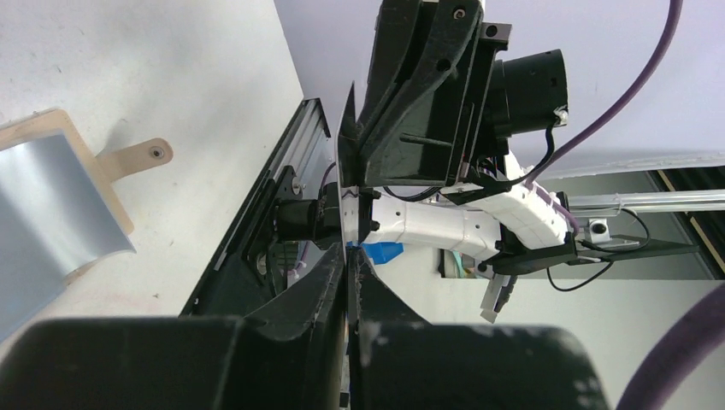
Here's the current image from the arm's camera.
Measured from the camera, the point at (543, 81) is 0.26 meters away.
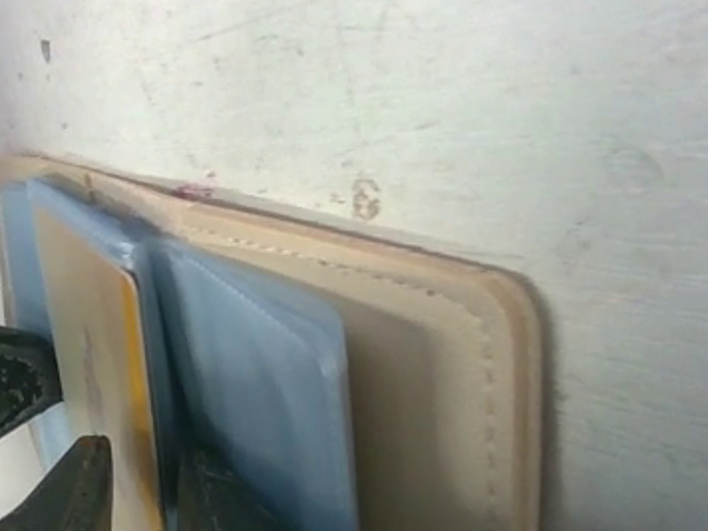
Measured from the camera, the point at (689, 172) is 0.07 meters away.
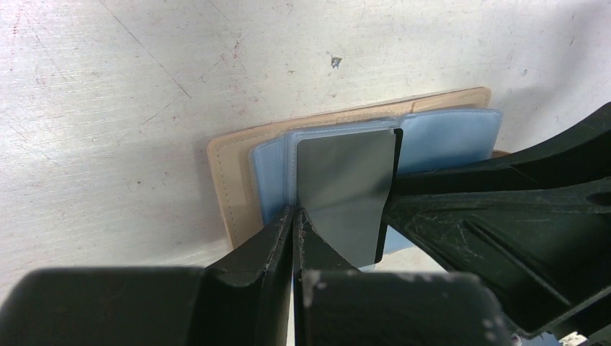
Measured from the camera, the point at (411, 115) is 0.16 meters away.
